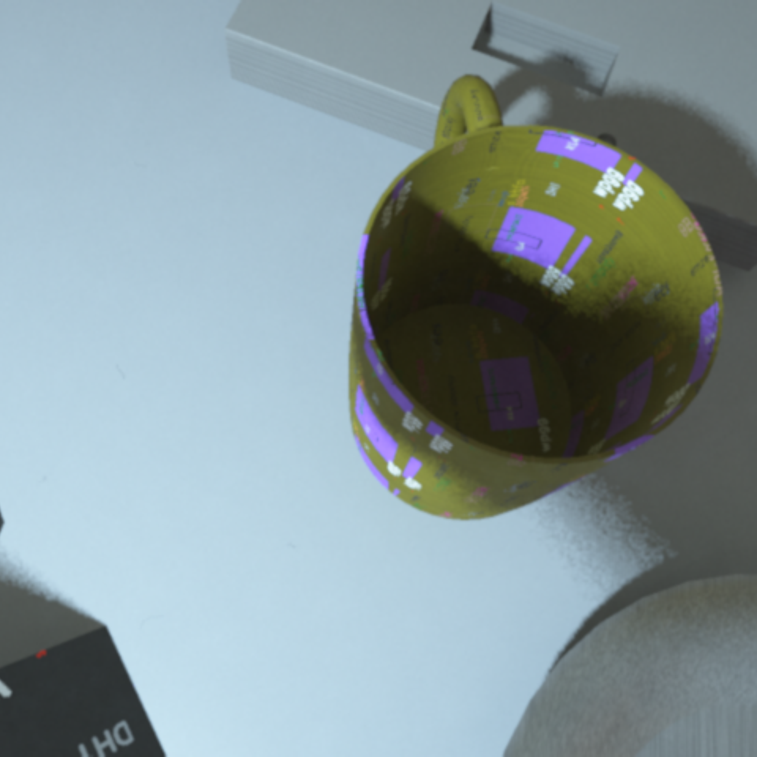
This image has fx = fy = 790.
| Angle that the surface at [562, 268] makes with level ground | 89° |
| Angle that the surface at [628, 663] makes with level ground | 29° |
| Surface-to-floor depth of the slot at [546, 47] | 1.6 cm |
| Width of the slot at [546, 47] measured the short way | 2.5 cm |
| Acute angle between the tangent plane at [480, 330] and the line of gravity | 90° |
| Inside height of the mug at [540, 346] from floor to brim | 10.2 cm |
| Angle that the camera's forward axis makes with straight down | 19° |
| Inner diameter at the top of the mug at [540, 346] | 8.3 cm |
